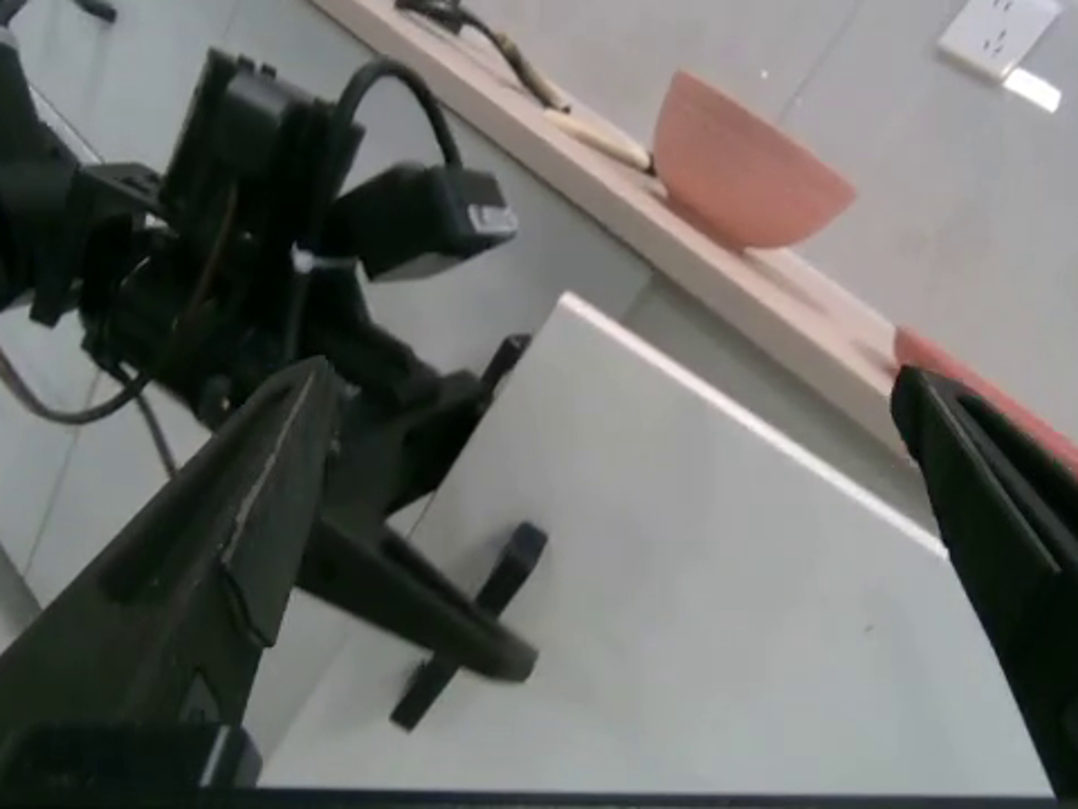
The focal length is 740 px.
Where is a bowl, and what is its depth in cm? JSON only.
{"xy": [760, 194], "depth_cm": 44.5}
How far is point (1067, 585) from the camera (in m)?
0.080
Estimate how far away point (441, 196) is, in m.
0.213
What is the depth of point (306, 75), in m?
0.498
